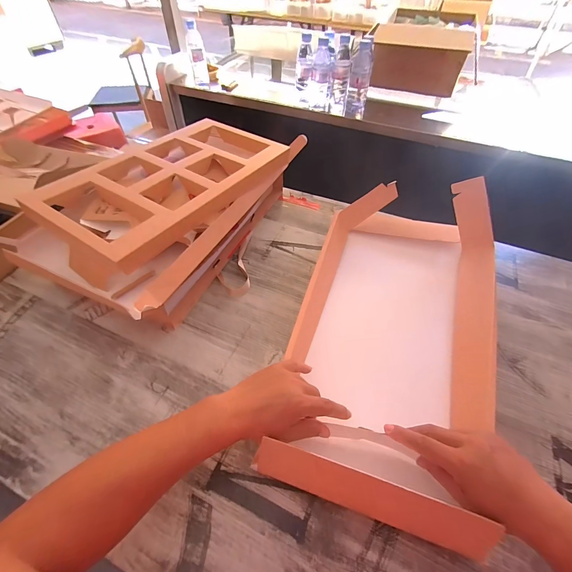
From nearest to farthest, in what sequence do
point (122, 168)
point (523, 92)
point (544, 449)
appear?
point (544, 449) < point (122, 168) < point (523, 92)

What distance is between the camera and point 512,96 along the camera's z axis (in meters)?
1.29

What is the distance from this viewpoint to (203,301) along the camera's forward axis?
57.8 centimetres

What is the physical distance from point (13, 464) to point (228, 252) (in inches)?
18.70

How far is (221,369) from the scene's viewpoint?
1.603 feet

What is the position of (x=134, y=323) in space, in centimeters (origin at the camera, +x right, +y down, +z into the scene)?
(-28.0, 6.9, 54.5)

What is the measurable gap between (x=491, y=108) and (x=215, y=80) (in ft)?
4.07

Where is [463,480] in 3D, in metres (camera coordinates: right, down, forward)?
(0.188, 0.206, 0.313)

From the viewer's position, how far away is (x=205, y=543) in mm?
350

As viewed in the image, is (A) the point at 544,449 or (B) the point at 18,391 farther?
(B) the point at 18,391

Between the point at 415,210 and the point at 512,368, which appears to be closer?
the point at 512,368

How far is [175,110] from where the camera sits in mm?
1219

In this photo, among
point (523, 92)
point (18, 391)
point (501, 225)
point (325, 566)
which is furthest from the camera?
point (523, 92)

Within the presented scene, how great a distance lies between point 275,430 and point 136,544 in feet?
0.70

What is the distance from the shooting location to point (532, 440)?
1.382 feet

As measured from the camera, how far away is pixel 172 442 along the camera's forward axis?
305 mm

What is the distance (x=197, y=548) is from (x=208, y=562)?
2.0cm

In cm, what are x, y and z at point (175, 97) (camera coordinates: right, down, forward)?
(-44.5, -75.9, 118.9)

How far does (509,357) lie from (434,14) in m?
1.38

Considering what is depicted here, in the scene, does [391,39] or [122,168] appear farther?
[391,39]

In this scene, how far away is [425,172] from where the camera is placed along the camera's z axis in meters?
1.04

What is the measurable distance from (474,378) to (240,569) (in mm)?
388

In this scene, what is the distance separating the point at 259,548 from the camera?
13.67 inches
